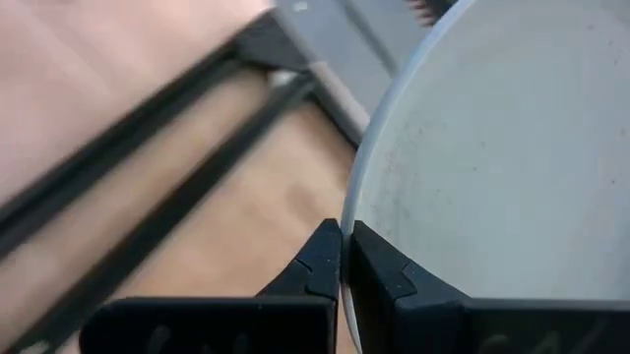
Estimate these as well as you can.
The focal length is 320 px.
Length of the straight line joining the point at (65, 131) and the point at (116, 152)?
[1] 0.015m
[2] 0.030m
2
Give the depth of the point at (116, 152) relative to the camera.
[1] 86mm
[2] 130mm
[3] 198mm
3
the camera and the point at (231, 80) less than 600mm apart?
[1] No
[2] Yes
2
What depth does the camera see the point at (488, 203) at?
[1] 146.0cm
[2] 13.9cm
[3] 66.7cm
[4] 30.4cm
2
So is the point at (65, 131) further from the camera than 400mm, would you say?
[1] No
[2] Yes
1
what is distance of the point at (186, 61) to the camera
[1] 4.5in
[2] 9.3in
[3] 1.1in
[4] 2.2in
2
